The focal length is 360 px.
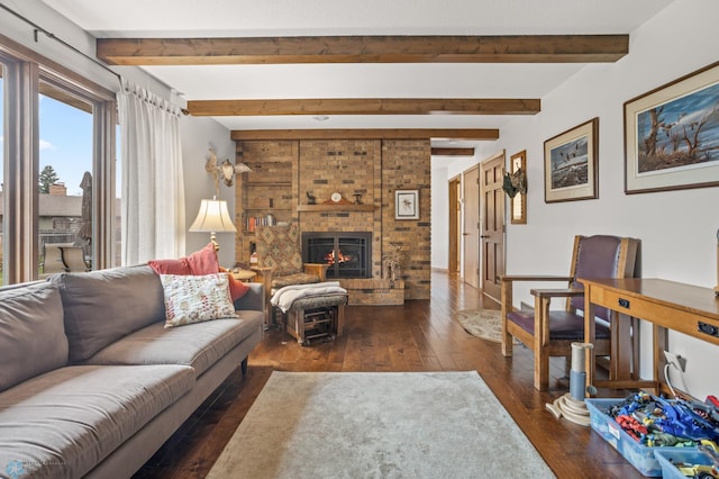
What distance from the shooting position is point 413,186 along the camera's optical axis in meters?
5.39

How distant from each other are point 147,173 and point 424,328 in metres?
2.98

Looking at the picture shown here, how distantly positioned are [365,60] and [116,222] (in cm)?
235

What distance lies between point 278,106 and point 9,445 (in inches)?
141

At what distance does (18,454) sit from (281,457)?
98 centimetres

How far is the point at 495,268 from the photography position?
543cm

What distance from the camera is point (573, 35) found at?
2592 mm

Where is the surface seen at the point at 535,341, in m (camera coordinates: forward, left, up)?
(2.45, -1.19, -0.69)

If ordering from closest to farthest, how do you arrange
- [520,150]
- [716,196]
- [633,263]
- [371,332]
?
[716,196]
[633,263]
[371,332]
[520,150]

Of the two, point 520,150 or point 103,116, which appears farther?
point 520,150

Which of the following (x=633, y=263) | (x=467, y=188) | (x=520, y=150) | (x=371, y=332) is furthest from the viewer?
(x=467, y=188)

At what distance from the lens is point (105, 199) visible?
284cm

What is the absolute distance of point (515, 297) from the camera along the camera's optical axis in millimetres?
4633

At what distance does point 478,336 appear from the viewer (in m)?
3.53

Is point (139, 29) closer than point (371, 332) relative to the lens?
Yes

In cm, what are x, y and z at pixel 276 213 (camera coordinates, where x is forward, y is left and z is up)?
(547, 124, 40)

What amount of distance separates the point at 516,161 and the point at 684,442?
358cm

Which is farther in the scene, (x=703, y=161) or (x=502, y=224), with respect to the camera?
(x=502, y=224)

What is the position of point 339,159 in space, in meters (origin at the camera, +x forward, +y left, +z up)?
(5.36, 0.29, 1.18)

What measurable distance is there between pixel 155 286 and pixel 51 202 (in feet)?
2.94

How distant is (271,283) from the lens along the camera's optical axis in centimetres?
375

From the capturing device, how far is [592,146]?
299cm

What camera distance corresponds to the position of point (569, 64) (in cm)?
308
